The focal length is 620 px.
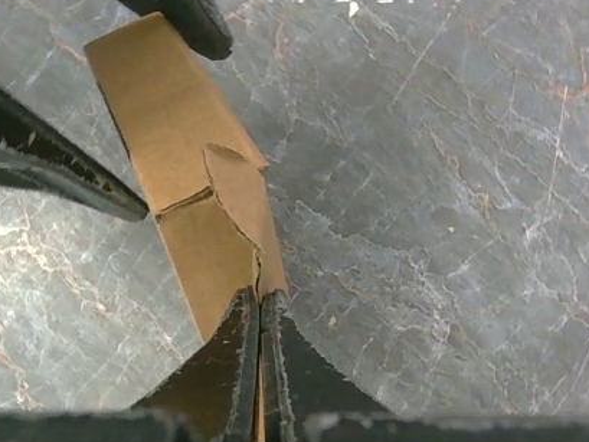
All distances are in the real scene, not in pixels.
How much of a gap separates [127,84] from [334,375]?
4.16 inches

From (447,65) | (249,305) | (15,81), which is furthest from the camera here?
(447,65)

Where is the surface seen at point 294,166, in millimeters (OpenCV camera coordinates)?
(0, -27, 305)

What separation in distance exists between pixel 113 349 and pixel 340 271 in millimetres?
113

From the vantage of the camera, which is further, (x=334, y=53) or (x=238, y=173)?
(x=334, y=53)

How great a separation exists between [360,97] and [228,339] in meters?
0.227

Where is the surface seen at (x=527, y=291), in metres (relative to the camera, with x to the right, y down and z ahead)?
(0.113, 0.035, 0.307)

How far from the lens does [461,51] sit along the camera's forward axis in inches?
12.68

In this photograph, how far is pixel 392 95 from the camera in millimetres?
315

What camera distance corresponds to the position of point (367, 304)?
11.76 inches

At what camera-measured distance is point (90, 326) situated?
285 mm

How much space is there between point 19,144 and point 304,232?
17.7 cm

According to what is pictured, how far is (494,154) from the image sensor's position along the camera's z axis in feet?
1.036

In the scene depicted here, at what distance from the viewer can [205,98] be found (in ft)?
0.515

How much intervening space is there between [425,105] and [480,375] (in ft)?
0.441

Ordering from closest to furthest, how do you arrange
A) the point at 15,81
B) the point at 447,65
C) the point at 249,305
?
1. the point at 249,305
2. the point at 15,81
3. the point at 447,65

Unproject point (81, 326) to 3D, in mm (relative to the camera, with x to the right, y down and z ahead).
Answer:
(-99, 49, 285)

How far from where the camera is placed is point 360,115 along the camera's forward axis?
312 millimetres

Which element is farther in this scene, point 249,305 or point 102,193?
point 102,193

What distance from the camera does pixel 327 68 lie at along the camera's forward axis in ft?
1.031

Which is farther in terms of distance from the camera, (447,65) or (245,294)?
(447,65)

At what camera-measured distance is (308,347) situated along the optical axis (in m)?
0.104

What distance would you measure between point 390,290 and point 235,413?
23.0 cm
